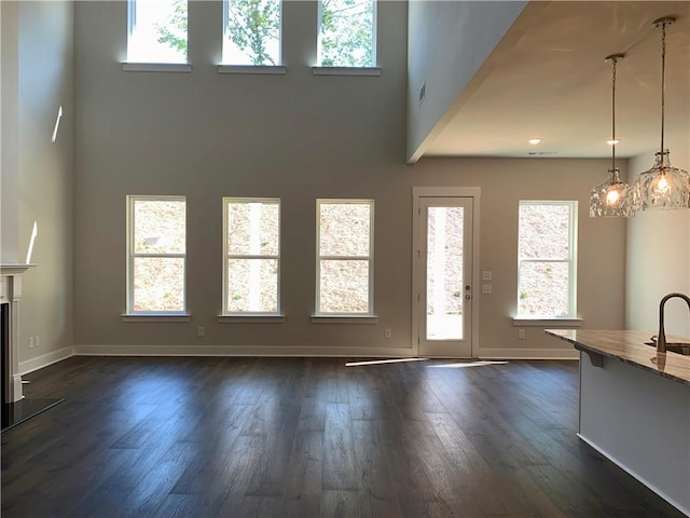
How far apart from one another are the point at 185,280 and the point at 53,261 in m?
1.59

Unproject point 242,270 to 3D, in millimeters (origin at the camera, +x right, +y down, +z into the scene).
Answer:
(-1418, 156, 6641)

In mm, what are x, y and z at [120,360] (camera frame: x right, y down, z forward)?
(-2866, 1299, 6148)

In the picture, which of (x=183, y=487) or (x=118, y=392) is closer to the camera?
(x=183, y=487)

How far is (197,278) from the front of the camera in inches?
257

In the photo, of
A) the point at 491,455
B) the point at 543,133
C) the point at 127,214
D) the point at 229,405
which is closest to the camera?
the point at 491,455

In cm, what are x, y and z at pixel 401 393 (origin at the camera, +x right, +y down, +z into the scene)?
(56, 134, 480)

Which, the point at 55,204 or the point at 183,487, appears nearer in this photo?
the point at 183,487

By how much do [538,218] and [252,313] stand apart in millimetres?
4168

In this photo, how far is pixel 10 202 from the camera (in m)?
4.38

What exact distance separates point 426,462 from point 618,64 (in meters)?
2.97

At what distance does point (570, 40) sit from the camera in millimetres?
2920

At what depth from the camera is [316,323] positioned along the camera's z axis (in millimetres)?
6570

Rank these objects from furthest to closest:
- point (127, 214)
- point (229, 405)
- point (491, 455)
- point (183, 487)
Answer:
point (127, 214), point (229, 405), point (491, 455), point (183, 487)

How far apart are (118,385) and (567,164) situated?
6.20 meters

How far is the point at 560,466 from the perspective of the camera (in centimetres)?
312

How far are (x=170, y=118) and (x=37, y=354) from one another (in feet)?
11.1

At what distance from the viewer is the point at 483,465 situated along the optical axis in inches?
123

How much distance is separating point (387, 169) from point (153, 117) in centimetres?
324

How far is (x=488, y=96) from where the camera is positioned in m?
3.97

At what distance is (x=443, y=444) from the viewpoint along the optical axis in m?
3.49

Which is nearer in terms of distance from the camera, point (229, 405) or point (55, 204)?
point (229, 405)

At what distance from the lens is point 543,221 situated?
6695mm
